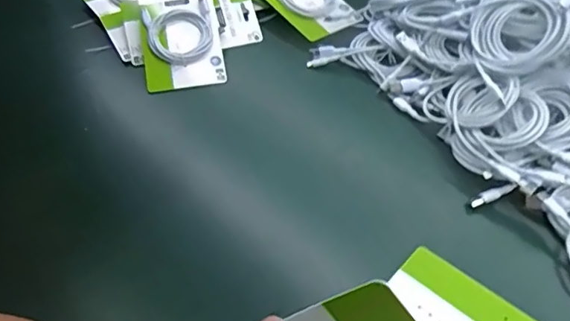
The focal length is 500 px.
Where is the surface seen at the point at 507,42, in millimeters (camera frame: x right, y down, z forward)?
(234, -126, 545)

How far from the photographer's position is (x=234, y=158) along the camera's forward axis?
2.406 feet

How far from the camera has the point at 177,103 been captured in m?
0.67

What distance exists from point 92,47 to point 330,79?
324 mm

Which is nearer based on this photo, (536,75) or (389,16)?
(536,75)

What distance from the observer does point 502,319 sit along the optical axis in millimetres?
413

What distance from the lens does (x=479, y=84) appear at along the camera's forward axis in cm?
55.4

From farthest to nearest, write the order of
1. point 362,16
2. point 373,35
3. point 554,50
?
point 362,16 → point 373,35 → point 554,50

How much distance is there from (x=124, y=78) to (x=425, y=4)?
0.40 metres

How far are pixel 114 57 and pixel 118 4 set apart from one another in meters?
0.09

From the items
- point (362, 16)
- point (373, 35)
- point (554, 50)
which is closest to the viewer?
point (554, 50)

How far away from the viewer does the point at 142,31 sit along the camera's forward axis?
64.3 cm

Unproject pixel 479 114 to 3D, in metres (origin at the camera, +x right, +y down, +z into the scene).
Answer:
(0.198, -0.048, 0.529)

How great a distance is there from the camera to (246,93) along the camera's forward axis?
65.9 cm

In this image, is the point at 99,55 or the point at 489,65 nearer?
the point at 489,65

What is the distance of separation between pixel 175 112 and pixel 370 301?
511mm

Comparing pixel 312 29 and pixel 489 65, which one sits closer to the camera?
pixel 489 65

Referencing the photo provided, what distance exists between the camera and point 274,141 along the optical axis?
731 millimetres

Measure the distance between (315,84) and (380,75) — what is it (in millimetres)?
87

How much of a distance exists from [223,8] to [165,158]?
230 millimetres

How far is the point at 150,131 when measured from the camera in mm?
703

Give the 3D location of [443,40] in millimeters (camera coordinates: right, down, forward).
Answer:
(184, -140, 598)

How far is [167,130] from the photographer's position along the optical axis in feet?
2.29
